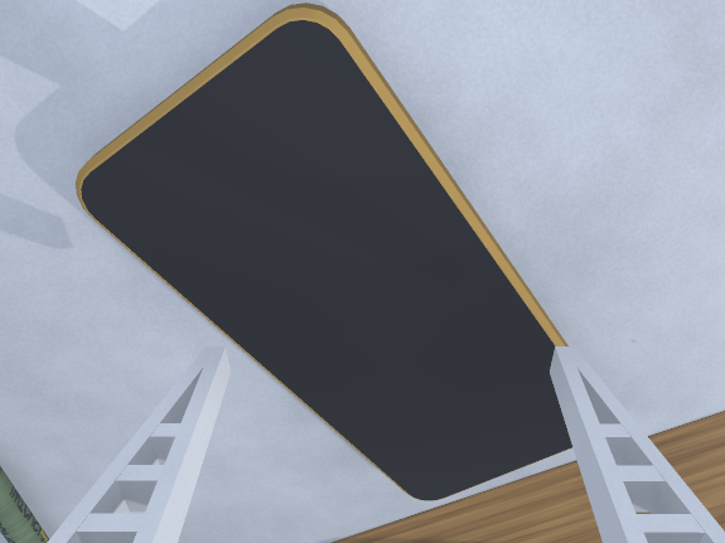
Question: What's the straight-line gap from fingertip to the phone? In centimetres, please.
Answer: 3

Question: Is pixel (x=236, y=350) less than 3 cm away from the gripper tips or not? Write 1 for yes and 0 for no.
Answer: 0

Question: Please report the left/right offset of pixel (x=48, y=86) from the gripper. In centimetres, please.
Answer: 8 left

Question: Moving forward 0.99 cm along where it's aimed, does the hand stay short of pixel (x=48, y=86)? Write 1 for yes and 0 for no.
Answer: 1

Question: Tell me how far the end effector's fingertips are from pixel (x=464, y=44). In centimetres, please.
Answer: 8

